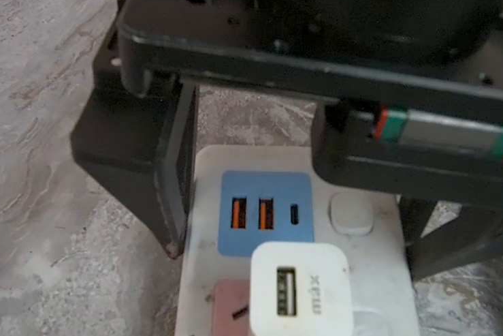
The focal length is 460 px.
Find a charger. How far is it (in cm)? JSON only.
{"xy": [299, 291], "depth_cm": 11.5}
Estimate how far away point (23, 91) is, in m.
0.244
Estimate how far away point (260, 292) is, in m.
0.115
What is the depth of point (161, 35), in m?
0.085
